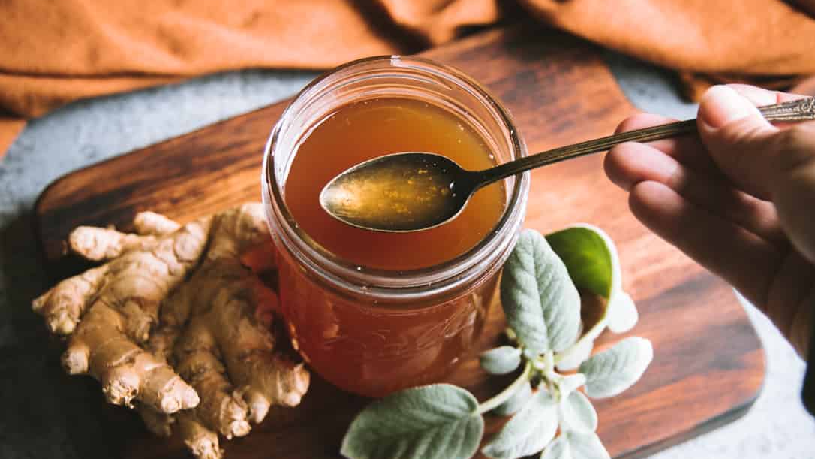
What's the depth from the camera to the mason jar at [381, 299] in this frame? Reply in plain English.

The z-distance from the camera to the mason jar at [381, 299] is 40.8cm.

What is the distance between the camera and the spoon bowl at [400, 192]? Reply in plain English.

Measured from the camera, the spoon bowl at [400, 192] is 42.4cm away.

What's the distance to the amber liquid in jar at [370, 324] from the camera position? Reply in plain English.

In this image, the depth of the amber liquid in jar at [370, 324] is roughly 42.8cm.

